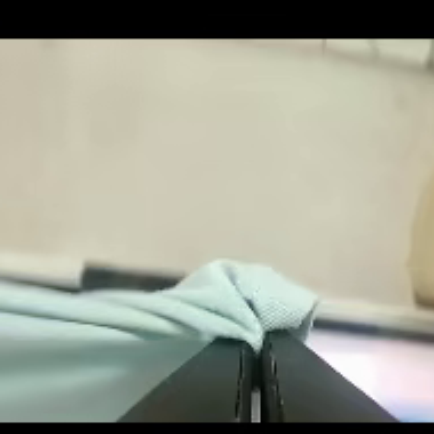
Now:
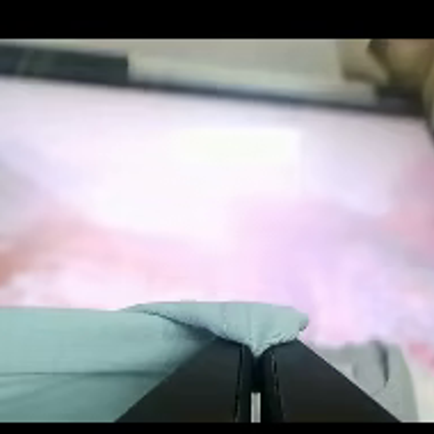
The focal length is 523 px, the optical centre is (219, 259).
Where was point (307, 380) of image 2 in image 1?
on the gripper
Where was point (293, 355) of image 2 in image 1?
on the gripper
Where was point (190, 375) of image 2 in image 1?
on the gripper
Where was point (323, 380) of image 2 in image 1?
on the gripper
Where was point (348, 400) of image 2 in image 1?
on the gripper
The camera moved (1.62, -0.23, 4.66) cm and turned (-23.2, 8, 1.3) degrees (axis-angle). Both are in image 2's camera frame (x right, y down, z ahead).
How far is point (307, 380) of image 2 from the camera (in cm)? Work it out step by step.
In image 1: it moves with the camera, so can't triangulate
Depth by eye ~ 11.7 cm
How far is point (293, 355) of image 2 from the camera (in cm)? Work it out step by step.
In image 1: it moves with the camera, so can't triangulate
Depth by eye ~ 13.4 cm
